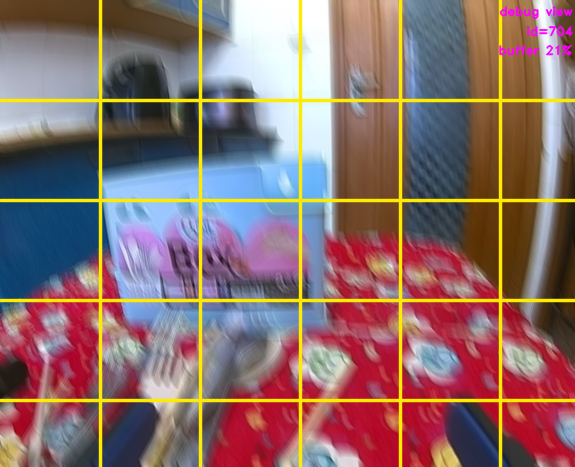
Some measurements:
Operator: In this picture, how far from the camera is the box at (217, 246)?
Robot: roughly 26.2cm
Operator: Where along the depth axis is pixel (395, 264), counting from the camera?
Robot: roughly 42.4cm
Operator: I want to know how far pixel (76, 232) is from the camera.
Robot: roughly 69.4cm
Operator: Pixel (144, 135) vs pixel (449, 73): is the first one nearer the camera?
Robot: yep
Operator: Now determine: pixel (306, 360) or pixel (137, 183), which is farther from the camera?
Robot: pixel (137, 183)
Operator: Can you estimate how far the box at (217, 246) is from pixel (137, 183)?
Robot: roughly 8.5cm
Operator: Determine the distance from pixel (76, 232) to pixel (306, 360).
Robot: roughly 69.0cm
